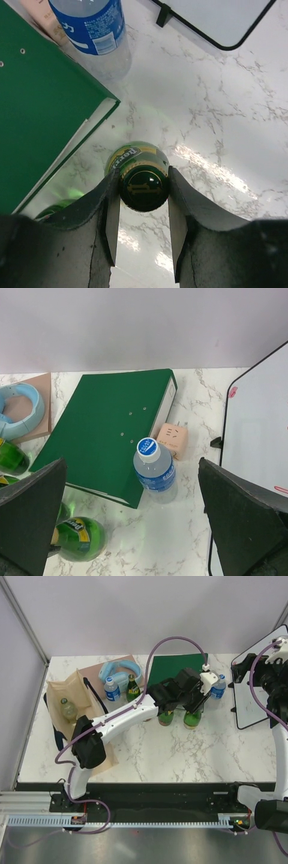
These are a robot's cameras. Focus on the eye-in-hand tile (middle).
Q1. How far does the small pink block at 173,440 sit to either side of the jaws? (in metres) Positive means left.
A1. -0.083

